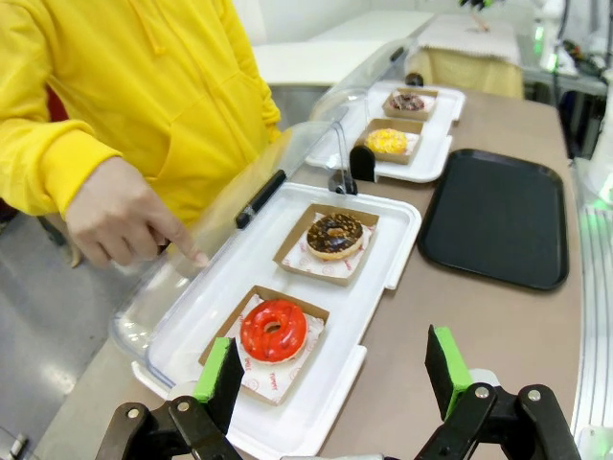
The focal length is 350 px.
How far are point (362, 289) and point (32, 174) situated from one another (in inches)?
17.81

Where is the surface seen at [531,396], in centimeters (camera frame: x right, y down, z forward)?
(6.8, 4.9, 8.2)

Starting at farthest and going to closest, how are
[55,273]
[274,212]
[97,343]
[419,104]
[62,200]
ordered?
1. [55,273]
2. [97,343]
3. [419,104]
4. [274,212]
5. [62,200]

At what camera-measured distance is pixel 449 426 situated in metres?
0.08

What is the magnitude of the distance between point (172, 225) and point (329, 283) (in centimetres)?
28.3

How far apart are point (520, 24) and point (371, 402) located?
264.2cm

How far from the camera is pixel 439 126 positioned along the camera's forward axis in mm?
802

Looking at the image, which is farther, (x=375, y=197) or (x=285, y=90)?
(x=285, y=90)

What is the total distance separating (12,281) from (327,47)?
3.05 m

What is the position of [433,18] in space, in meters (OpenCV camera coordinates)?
(0.838, -1.429, 1.878)

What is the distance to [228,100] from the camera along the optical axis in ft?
1.95

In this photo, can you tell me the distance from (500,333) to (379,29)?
1.83 meters

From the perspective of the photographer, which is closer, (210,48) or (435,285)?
(435,285)

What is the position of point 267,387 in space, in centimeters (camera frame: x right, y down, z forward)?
(-5.0, 19.8, 42.1)

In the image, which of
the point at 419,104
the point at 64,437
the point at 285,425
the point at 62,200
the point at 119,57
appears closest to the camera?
the point at 62,200

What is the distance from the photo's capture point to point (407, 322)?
0.46 m

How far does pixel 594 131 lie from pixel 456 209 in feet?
5.52

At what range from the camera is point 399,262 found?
0.50 meters

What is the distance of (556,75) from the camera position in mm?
1197

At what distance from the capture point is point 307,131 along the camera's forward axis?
0.51m

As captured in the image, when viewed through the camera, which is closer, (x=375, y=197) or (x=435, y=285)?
(x=435, y=285)

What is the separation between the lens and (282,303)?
1.551 feet

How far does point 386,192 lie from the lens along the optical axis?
2.161 feet
